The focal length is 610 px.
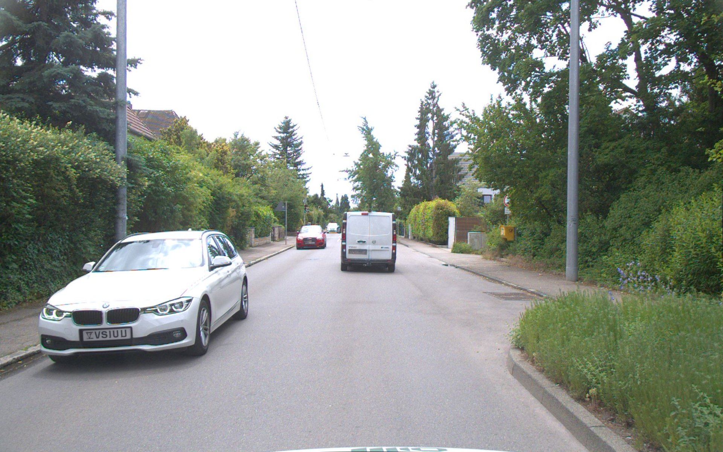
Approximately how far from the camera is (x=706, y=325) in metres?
5.08

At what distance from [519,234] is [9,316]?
1968 centimetres

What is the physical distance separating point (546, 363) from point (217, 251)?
5.03 metres

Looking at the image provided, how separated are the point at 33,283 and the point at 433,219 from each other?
33.2m

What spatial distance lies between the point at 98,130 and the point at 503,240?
53.5 ft

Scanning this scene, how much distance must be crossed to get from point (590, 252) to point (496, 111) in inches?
320

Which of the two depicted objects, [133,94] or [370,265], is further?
[370,265]

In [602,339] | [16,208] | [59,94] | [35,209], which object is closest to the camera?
[602,339]

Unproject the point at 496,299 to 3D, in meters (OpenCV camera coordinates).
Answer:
(2.76, 1.57, 12.98)

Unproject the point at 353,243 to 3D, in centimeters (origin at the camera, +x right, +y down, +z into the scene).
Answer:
(-45, 65, 1948)

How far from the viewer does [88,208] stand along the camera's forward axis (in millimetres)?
13628

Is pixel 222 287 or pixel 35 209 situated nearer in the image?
pixel 222 287

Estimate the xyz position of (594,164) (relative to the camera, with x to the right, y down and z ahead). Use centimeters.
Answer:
(664, -162, 1774)

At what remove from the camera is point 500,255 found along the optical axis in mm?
25808

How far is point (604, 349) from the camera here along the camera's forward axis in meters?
4.87

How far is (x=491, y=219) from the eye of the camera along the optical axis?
34.1m

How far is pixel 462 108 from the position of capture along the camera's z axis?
77.0ft

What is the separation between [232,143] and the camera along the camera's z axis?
53400 millimetres

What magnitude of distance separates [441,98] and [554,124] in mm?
43197

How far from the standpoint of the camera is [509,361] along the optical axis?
6.80 m

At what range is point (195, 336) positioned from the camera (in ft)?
24.0

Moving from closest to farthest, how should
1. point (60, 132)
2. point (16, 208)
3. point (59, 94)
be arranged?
point (16, 208) < point (60, 132) < point (59, 94)

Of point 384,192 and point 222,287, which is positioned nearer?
point 222,287
